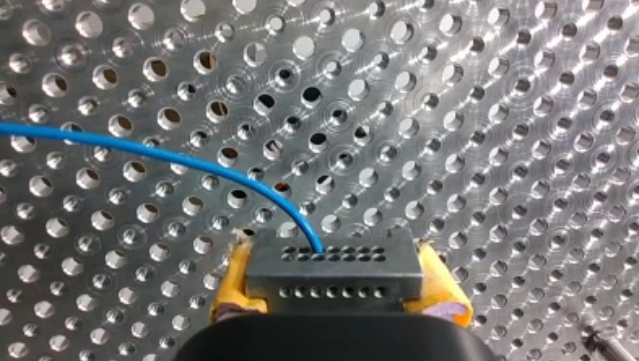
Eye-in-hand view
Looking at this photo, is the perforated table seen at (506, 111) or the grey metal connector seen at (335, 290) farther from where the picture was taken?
perforated table

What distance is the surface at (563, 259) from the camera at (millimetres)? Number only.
246

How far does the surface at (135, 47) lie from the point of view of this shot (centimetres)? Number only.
19.5

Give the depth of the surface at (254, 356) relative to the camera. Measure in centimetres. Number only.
7.9

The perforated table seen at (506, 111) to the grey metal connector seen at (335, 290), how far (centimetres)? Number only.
13.8

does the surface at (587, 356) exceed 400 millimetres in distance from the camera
No.

